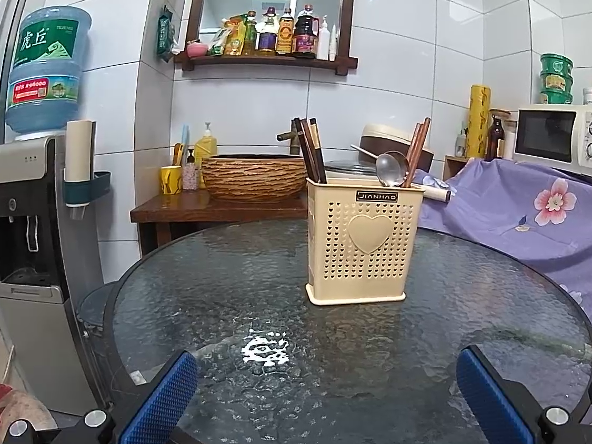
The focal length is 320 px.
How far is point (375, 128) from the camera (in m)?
1.202
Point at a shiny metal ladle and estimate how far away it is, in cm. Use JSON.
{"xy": [392, 168], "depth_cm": 41.8}
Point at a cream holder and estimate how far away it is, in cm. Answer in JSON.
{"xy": [361, 242], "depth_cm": 40.0}
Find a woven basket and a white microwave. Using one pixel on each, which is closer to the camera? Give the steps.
Woven basket: pixel (255, 176), depth ~ 94.1 cm
White microwave: pixel (563, 139), depth ~ 84.5 cm
Depths: 84.5 < 94.1
Closer to the camera: white microwave
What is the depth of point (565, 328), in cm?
37.7
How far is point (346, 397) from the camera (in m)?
0.268
